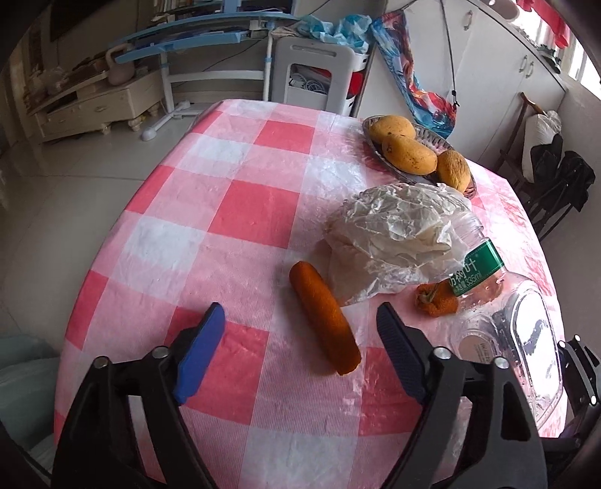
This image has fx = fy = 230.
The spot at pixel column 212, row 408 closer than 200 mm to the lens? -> Yes.
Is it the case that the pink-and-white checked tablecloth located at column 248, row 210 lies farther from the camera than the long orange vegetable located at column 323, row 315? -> Yes.
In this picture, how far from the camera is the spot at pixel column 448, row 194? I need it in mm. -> 117 mm.
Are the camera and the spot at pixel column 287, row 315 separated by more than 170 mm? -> No.
